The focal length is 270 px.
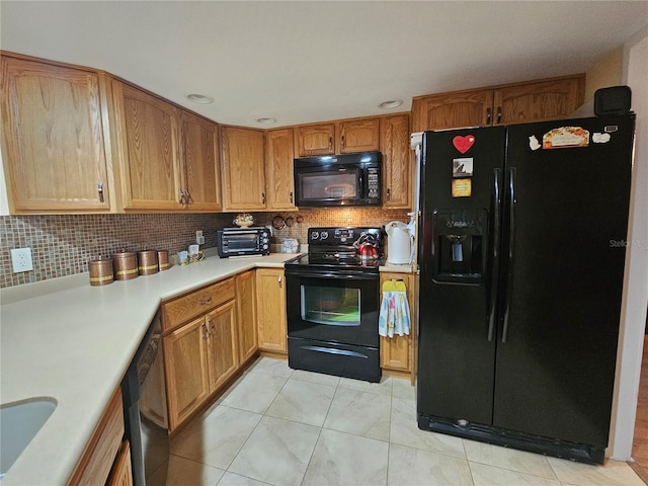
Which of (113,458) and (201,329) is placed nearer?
(113,458)

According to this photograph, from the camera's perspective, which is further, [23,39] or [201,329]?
[201,329]

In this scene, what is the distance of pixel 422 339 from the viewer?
1621 millimetres

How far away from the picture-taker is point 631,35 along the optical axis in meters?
1.33

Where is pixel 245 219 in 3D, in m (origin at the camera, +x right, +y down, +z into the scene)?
(-0.78, -0.24, 2.73)

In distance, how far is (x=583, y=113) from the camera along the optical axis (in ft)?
5.26

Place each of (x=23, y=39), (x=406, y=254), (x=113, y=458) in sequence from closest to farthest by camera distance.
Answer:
1. (x=113, y=458)
2. (x=23, y=39)
3. (x=406, y=254)

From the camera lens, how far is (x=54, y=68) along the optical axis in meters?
1.40

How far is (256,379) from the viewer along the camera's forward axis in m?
2.20

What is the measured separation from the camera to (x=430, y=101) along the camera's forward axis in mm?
1956

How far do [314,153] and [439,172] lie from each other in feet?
4.35

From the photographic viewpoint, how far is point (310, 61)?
4.89ft

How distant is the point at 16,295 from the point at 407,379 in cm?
250

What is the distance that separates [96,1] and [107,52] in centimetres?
37

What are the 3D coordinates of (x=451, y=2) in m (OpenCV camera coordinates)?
(0.50, -0.95, 1.08)

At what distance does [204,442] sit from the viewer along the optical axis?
160 centimetres

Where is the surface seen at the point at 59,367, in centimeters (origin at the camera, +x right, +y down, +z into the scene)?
(-77, 36, 80)

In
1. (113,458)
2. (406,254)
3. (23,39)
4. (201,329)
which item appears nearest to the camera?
(113,458)

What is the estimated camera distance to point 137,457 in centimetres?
94

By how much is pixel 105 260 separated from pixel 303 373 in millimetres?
1632

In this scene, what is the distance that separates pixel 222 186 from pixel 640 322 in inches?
115

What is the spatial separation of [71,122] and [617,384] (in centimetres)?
316
